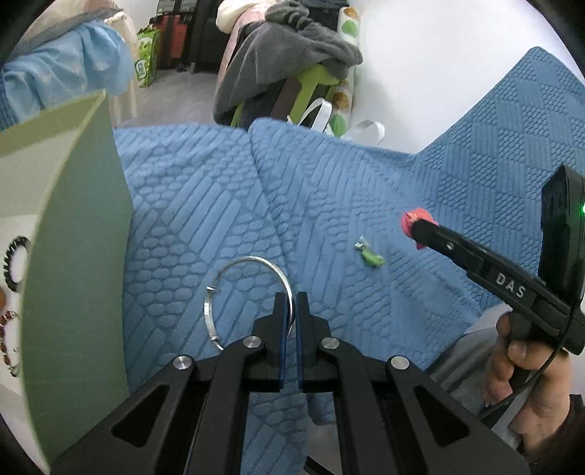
Looking through the camera, the spot at pixel (274, 406) is about 12.4 cm away.
Comparing the spot at pixel (439, 335) with the spot at pixel (410, 176), the nearer to the camera is the spot at pixel (439, 335).
The camera sees the spot at pixel (425, 69) at a depth of 41.0 cm.
The spot at pixel (274, 406) and the spot at pixel (439, 335) sit about 21.6 cm from each other.
When the spot at pixel (459, 147) and the spot at pixel (285, 203) are compared by distance to the camera, the closer is the spot at pixel (285, 203).
The spot at pixel (294, 432) is at a depth of 11.7 cm.
